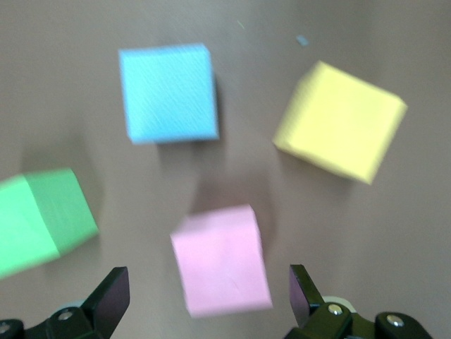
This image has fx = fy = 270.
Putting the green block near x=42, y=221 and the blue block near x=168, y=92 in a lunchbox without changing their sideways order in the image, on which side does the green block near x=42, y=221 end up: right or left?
left

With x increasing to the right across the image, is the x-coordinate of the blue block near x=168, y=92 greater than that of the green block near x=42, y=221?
yes

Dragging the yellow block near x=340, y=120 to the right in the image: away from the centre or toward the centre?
away from the centre

